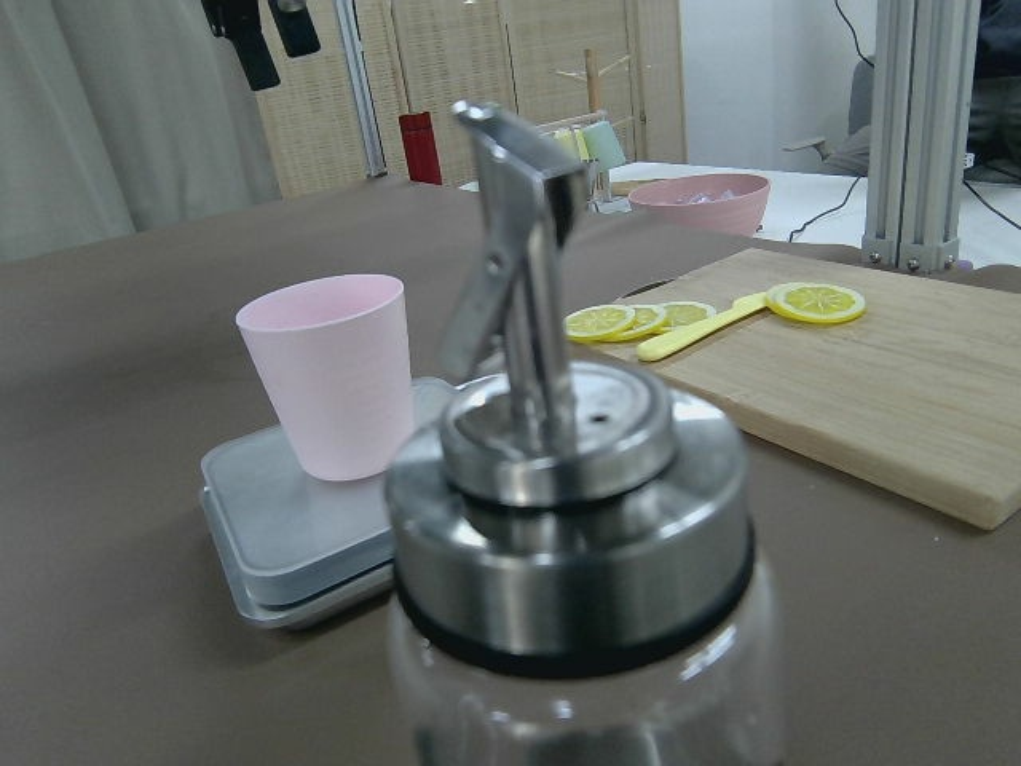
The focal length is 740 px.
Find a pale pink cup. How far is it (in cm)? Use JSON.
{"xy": [324, 339], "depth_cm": 30.8}
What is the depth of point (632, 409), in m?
0.173
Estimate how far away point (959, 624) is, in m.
0.272
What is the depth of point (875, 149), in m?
0.582
